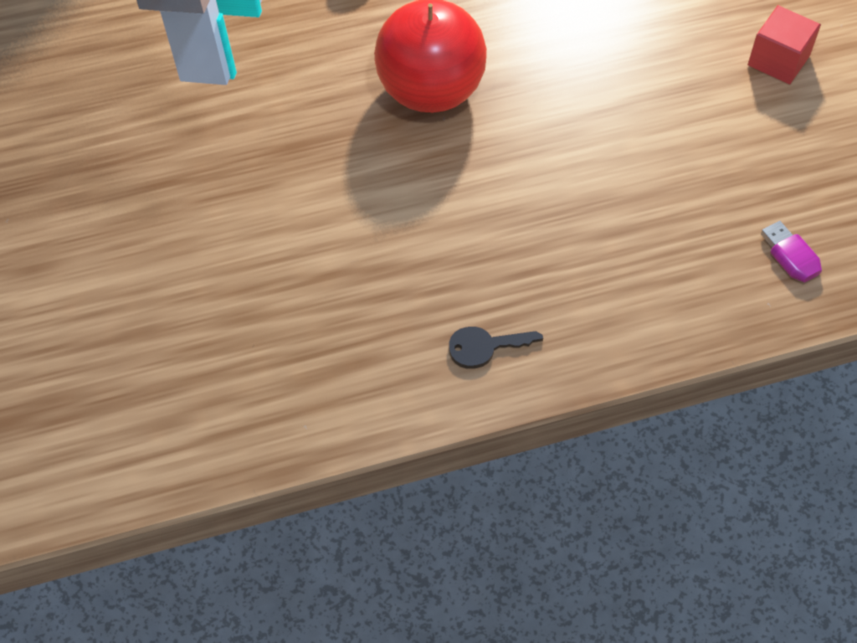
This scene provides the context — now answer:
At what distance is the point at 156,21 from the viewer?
78.2cm

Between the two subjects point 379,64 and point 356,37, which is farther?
point 356,37

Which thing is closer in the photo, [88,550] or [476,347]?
[88,550]

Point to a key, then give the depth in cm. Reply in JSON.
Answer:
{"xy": [484, 345], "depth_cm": 66.0}

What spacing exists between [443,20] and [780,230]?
0.21 metres

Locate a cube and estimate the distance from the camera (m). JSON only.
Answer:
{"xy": [783, 44], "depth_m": 0.733}

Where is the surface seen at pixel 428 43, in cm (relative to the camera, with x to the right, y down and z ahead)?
(0.0, -14.9, 69.8)

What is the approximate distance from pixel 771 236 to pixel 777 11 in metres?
0.14

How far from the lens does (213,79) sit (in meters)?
0.58

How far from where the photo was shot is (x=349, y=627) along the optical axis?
154.8 cm

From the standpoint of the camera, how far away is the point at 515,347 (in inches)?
26.11

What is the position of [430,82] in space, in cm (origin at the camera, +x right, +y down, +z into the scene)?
(0.1, -12.9, 70.3)

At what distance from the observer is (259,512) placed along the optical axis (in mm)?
634

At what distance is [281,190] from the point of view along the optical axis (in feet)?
2.35

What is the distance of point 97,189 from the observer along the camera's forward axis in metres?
0.72

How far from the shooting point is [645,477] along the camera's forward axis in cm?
164.5

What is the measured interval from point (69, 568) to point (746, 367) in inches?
13.67

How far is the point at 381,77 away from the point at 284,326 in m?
0.15

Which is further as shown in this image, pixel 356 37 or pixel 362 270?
pixel 356 37
